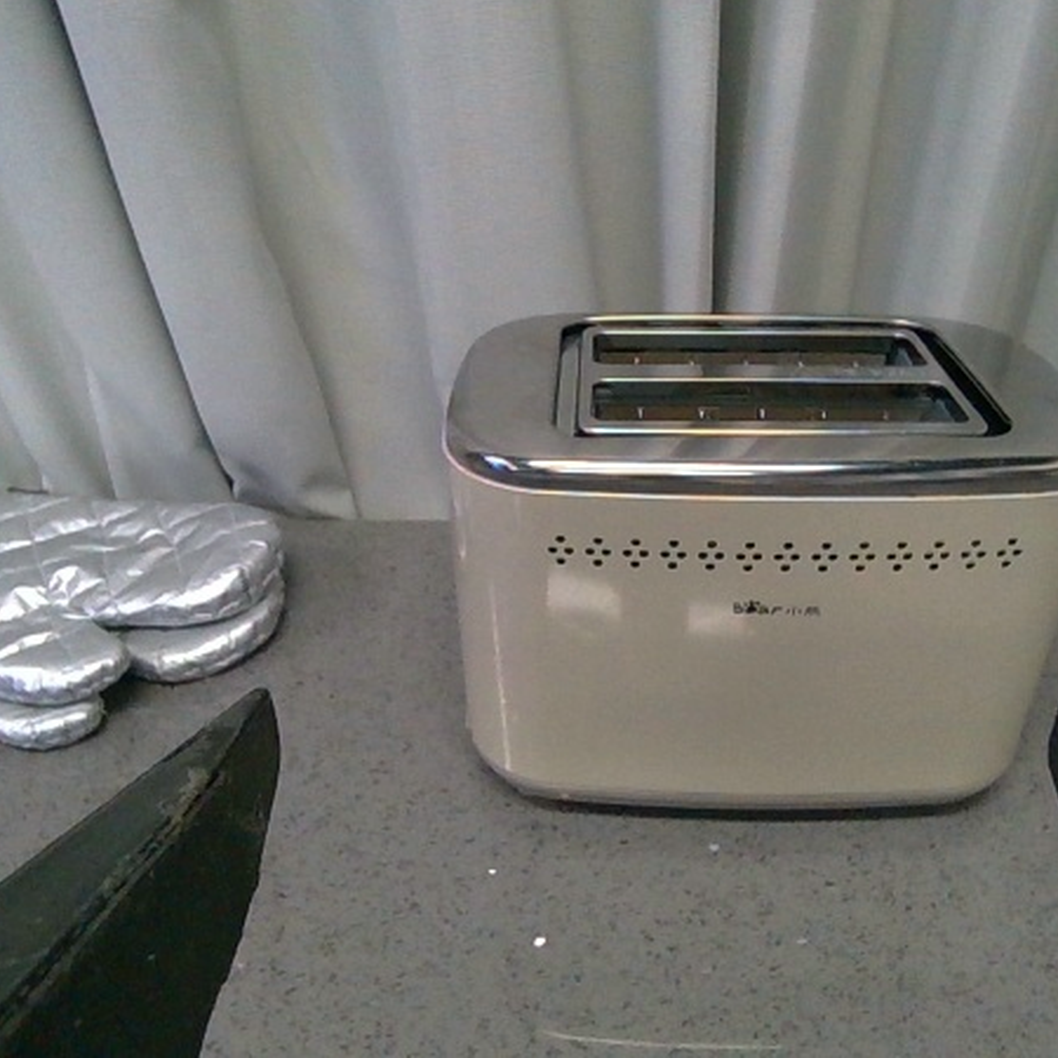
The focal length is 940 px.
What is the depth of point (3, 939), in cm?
6.4
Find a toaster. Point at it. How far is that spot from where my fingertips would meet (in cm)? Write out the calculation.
Where the fingertips would meet: pixel (643, 715), depth ~ 10.0 cm
Toaster: pixel (765, 551), depth ~ 32.9 cm
Forward = object depth - fingertip depth = 32.9 - 10.0 = 22.9 cm
Right of the fingertips ~ 6.1 cm
Down from the fingertips ~ -0.6 cm
Distance = sqrt(forward**2 + right**2 + down**2) = sqrt(22.9**2 + 6.1**2 + (-0.6)**2) = 23.7 cm
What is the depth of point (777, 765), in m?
0.386
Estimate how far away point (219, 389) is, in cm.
55.6
